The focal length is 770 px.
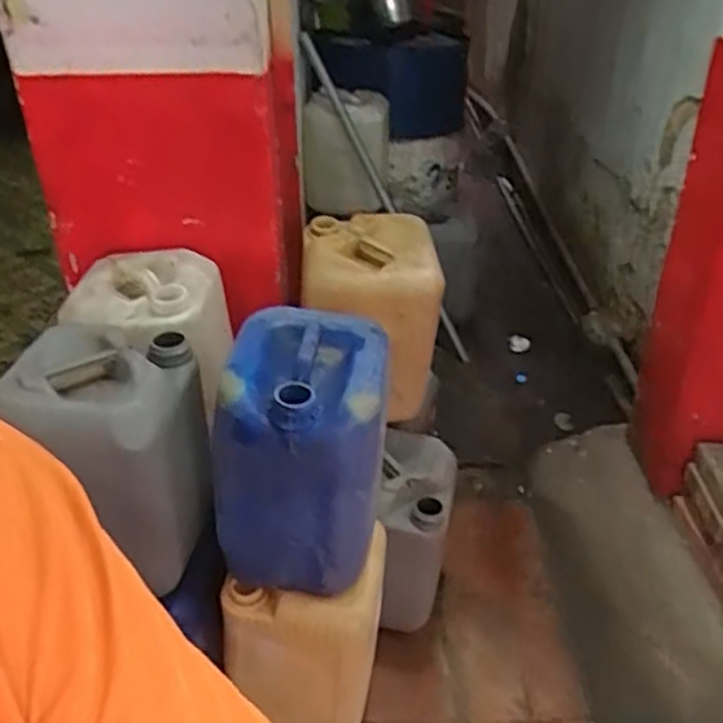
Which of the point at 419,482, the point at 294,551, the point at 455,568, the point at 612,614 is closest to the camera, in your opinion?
the point at 294,551

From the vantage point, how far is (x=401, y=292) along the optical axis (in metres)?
1.554

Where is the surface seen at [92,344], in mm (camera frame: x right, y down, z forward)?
(-431, -28, 1232)

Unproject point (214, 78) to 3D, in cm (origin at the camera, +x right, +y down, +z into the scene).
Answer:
(-31.3, -60.3, 163.8)

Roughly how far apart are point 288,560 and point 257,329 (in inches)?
14.71

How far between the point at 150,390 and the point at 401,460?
1.945 ft

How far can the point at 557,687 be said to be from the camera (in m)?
1.584

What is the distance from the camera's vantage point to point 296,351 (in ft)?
4.013

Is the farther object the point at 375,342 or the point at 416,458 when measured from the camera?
the point at 416,458

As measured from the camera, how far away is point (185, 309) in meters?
1.383

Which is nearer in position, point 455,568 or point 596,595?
point 596,595

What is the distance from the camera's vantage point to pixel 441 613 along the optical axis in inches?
68.96

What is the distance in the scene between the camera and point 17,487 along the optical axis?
23.0 centimetres

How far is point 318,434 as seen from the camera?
3.477 feet

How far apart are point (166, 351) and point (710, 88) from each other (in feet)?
3.217

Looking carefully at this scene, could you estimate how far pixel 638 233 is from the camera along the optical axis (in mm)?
2157

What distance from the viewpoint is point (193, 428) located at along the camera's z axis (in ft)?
4.083

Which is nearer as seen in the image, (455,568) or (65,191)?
(65,191)

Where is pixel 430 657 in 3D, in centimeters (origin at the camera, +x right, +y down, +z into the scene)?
(14.8, 63.1, 163.7)

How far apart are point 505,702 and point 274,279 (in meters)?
1.005

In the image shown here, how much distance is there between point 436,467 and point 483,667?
0.449 meters

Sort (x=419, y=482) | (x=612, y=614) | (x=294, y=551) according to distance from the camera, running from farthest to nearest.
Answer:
1. (x=612, y=614)
2. (x=419, y=482)
3. (x=294, y=551)

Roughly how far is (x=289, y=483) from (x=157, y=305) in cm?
48.2
